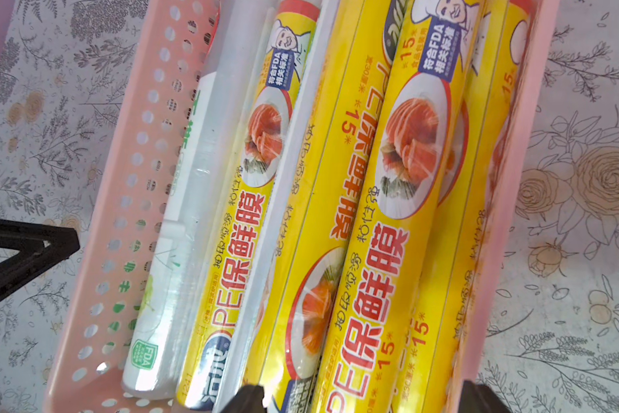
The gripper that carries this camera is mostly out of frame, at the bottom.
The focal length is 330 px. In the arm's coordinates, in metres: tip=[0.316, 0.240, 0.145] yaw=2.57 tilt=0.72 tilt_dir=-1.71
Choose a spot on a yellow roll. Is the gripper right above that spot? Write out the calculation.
Yellow roll: pixel (403, 184)
Spot straight below the gripper: (418, 350)
Gap right in the picture ≈ -0.001 m
Gap up in the picture ≈ 0.079 m
Picture right, in the arm's axes = (cos(yaw), sin(yaw)) = (cos(2.57), sin(2.57)) = (-0.841, 0.541)
Picture up, in the arm's axes = (-sin(yaw), cos(yaw)) = (-0.541, -0.841)
Move = gap right × picture right + gap up × picture up = -0.001 × (-0.841, 0.541) + 0.079 × (-0.541, -0.841) = (-0.042, -0.067) m
Target = tip + move = (0.316, 0.240) + (-0.042, -0.067) = (0.274, 0.173) m
Distance to move = √((-0.042)² + (-0.067)²) = 0.079 m
Lined up (within 0.02 m)? 0.079 ≥ 0.02, so no
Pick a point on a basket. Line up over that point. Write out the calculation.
Basket: pixel (511, 158)
Spot straight below the gripper: (418, 350)
Gap right in the picture ≈ 0.048 m
Gap up in the picture ≈ 0.082 m
Picture right, in the arm's axes = (cos(yaw), sin(yaw)) = (cos(2.57), sin(2.57)) = (-0.841, 0.541)
Picture up, in the arm's axes = (-sin(yaw), cos(yaw)) = (-0.541, -0.841)
Move = gap right × picture right + gap up × picture up = 0.048 × (-0.841, 0.541) + 0.082 × (-0.541, -0.841) = (-0.085, -0.043) m
Target = tip + move = (0.316, 0.240) + (-0.085, -0.043) = (0.231, 0.197) m
Distance to move = √((-0.085)² + (-0.043)²) = 0.095 m
Lined up before the move (within 0.02 m)? 0.095 ≥ 0.02, so no
